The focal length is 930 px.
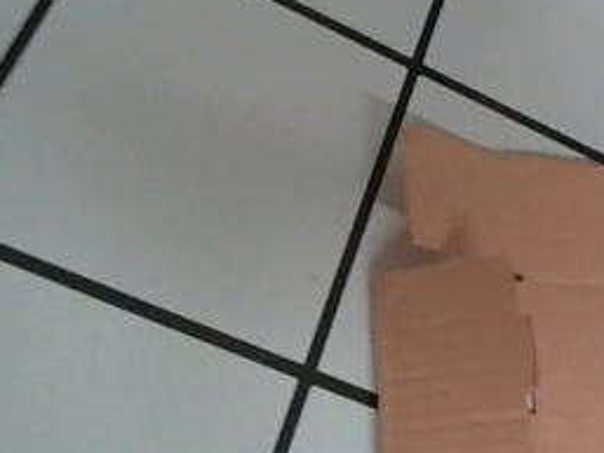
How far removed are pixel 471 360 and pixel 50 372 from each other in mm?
107

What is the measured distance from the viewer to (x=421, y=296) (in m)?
0.256

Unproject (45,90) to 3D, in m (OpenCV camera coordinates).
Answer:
(-0.064, -0.035, 0.246)

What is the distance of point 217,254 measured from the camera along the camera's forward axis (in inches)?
9.64

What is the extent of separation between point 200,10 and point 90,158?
0.055 metres

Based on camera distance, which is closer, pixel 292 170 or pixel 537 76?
pixel 292 170

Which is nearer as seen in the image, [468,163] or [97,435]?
[97,435]

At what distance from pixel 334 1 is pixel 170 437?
134mm

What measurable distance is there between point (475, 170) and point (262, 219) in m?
0.068

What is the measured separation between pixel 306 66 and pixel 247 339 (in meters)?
0.081

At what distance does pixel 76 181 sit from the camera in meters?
0.241

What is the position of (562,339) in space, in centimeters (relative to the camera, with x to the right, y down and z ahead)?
(7.6, 3.3, 26.4)

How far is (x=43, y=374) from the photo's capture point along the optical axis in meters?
0.225

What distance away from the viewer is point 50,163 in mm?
241

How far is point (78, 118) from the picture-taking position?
246 millimetres

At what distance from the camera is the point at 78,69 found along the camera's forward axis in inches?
9.88

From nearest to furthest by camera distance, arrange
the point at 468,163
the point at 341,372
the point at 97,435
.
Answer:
1. the point at 97,435
2. the point at 341,372
3. the point at 468,163

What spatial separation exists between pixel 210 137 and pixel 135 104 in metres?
0.021

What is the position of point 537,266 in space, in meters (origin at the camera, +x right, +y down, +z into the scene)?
(0.070, 0.012, 0.270)

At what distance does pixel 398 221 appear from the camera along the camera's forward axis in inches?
10.32

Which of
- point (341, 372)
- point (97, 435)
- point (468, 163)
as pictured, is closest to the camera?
point (97, 435)

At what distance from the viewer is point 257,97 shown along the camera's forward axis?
26.2 cm
